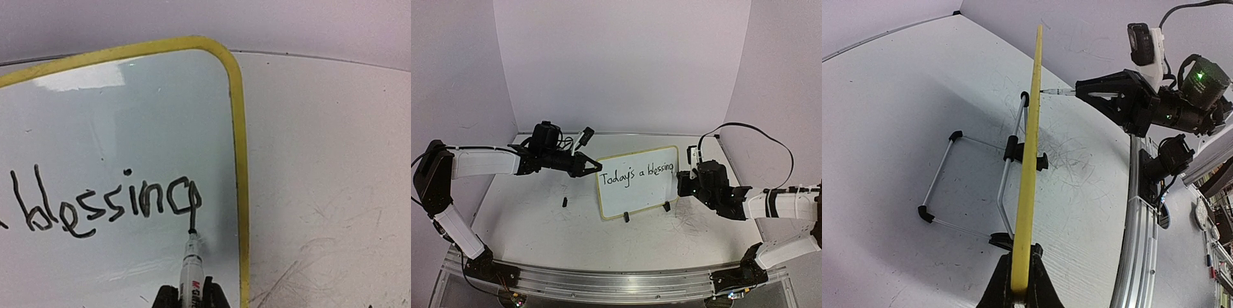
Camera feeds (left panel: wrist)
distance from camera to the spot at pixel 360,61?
19.3 inches

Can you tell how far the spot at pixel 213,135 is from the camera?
5.1 inches

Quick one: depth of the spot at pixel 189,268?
4.2 inches

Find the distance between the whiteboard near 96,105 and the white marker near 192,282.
3.3 inches

